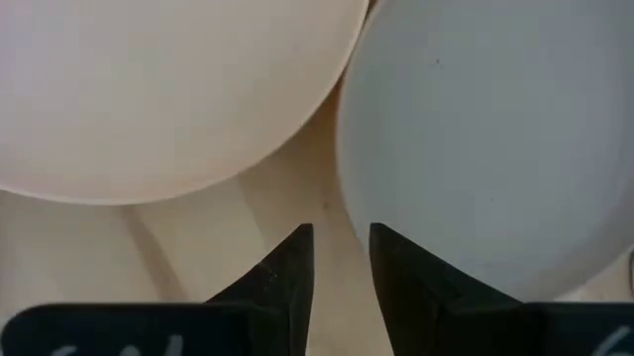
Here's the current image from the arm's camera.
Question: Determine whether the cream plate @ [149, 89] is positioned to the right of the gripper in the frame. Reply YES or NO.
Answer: NO.

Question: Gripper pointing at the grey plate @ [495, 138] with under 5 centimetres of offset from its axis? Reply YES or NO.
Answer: NO.

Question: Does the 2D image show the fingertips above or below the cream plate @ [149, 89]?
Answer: Below.

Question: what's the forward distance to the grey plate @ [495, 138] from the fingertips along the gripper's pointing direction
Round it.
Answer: Approximately 6 centimetres.

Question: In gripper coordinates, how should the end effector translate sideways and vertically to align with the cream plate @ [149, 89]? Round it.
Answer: Left by 8 centimetres, up by 4 centimetres.

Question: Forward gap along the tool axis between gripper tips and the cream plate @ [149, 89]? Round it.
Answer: Approximately 4 centimetres.

